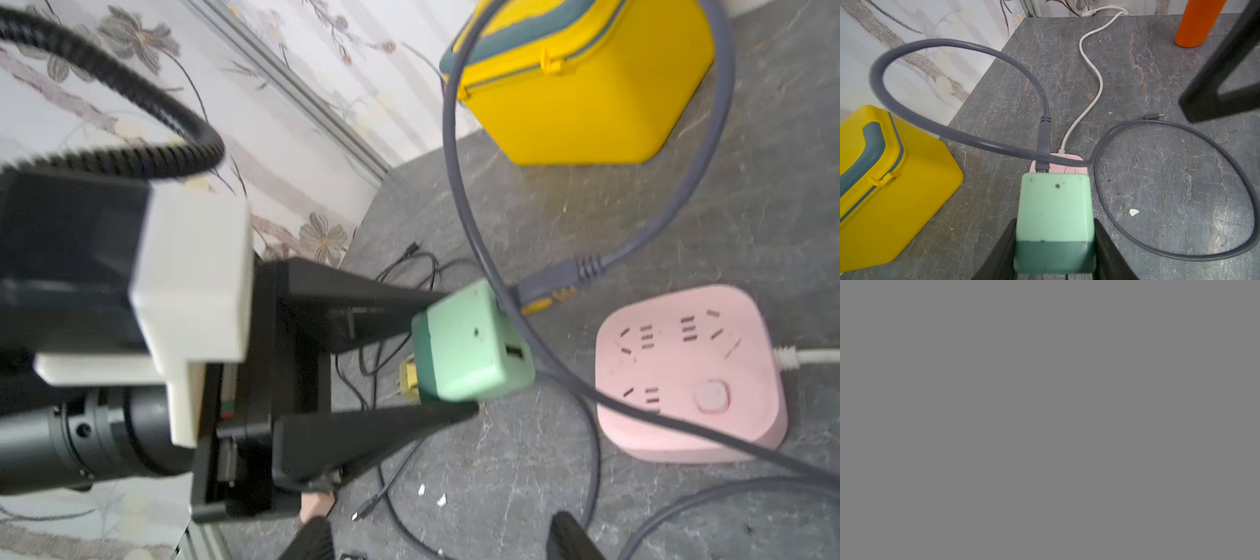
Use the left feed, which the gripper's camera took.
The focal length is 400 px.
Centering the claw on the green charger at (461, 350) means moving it 1.0 centimetres right and 1.0 centimetres up.
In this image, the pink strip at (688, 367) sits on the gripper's right.
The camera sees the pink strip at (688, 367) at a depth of 24.0 centimetres.
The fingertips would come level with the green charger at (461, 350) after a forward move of 6.5 centimetres.
